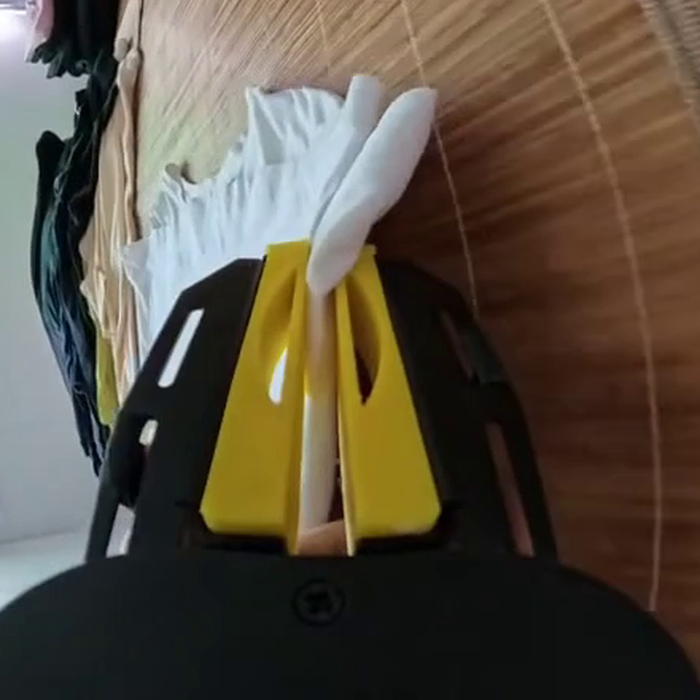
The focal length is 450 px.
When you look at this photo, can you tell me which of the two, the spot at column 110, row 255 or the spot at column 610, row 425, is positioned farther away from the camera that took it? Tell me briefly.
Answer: The spot at column 110, row 255, by depth.
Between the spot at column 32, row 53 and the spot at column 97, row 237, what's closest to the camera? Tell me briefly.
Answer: Pretty sure it's the spot at column 97, row 237.
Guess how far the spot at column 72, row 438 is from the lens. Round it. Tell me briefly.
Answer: I'd estimate 288 cm.
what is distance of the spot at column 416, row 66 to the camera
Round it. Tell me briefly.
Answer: The depth is 27 cm.
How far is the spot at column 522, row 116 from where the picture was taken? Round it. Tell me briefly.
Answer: The spot at column 522, row 116 sits about 21 cm away.
